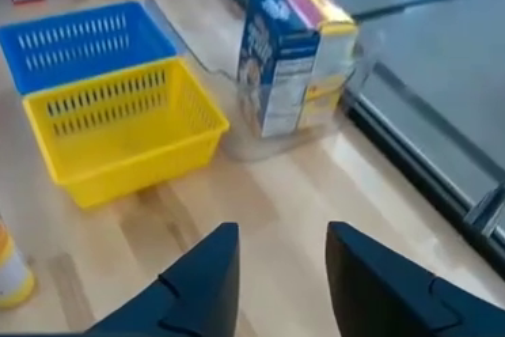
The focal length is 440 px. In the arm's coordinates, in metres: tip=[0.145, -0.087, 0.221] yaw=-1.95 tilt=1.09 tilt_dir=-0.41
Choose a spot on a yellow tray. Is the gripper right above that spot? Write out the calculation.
Yellow tray: pixel (124, 129)
Going straight down, the gripper lands: below the picture
Gap right in the picture ≈ -0.123 m
Gap up in the picture ≈ 0.268 m
Picture right, in the arm's axes = (cos(yaw), sin(yaw)) = (cos(-1.95), sin(-1.95)) = (-0.370, -0.929)
Picture up, in the arm's axes = (-sin(yaw), cos(yaw)) = (0.929, -0.370)
Move = gap right · picture right + gap up · picture up = -0.123 · (-0.370, -0.929) + 0.268 · (0.929, -0.370) = (0.294, 0.015) m
Target = tip + move = (0.145, -0.087) + (0.294, 0.015) = (0.439, -0.072) m
Distance to move = √(0.294² + 0.015²) = 0.294 m
Lined up (within 0.02 m)? 0.294 ≥ 0.02, so no
